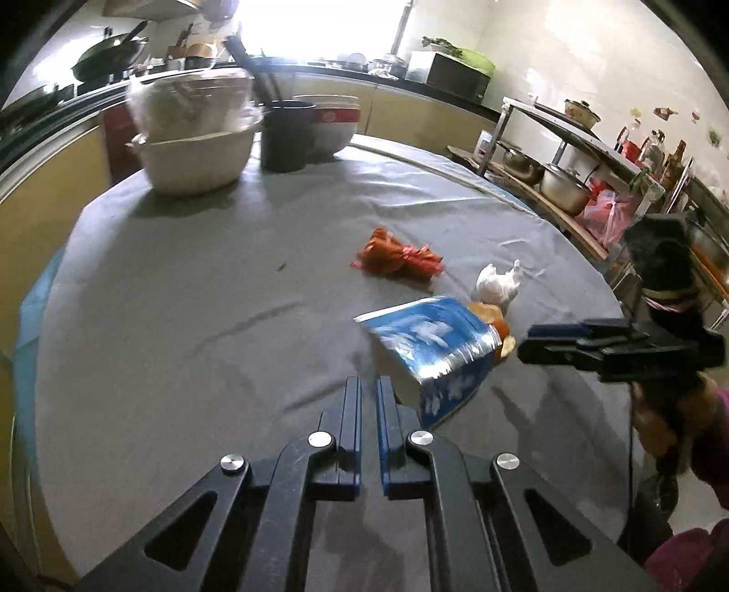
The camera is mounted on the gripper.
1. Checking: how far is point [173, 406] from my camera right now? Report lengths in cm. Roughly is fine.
13
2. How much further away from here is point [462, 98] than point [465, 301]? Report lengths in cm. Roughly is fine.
106
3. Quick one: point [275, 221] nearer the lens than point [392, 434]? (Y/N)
N
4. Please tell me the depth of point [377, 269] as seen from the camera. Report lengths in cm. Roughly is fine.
25
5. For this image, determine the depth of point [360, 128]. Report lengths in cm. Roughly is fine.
127
